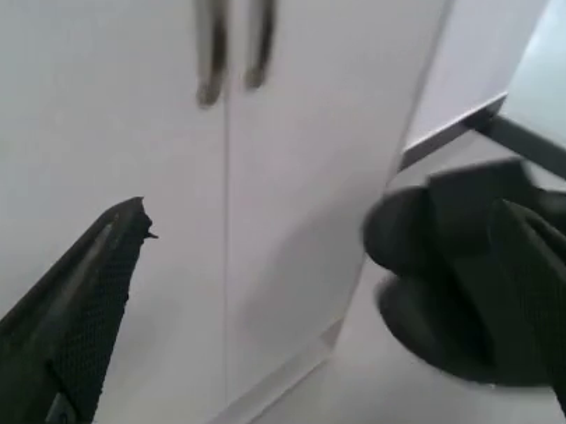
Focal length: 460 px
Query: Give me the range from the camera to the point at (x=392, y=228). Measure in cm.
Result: 35.6 centimeters.
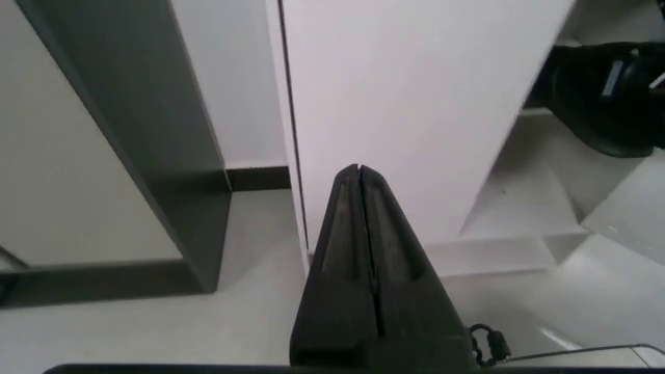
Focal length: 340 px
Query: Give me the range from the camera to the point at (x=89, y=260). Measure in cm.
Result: 53.8 centimeters.
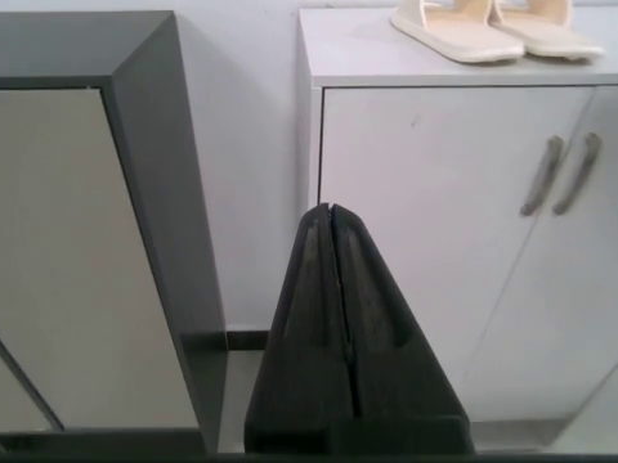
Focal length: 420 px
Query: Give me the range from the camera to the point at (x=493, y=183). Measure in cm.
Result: 43.8 centimeters.
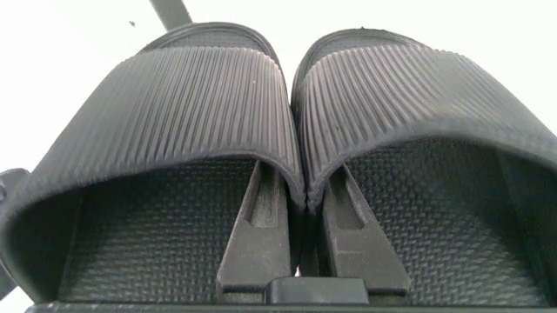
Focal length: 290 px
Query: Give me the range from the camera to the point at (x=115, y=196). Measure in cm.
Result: 10.9 centimeters.
